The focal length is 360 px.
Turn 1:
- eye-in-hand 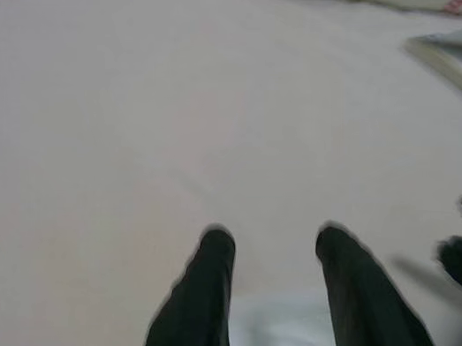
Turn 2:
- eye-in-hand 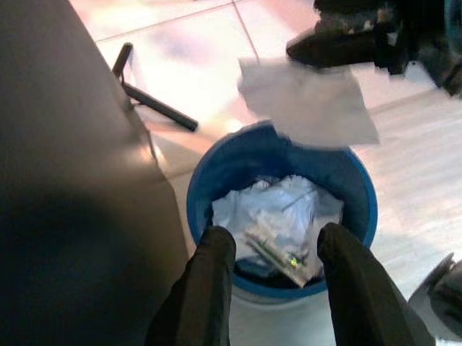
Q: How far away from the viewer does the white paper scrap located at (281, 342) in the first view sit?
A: approximately 166 mm
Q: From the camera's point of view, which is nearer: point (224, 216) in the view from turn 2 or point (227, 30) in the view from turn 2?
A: point (224, 216) in the view from turn 2
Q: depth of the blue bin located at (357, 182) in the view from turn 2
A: approximately 571 mm
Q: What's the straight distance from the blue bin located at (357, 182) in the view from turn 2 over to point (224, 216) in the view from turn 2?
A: approximately 231 mm
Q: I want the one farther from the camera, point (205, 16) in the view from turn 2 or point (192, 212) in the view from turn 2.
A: point (205, 16) in the view from turn 2
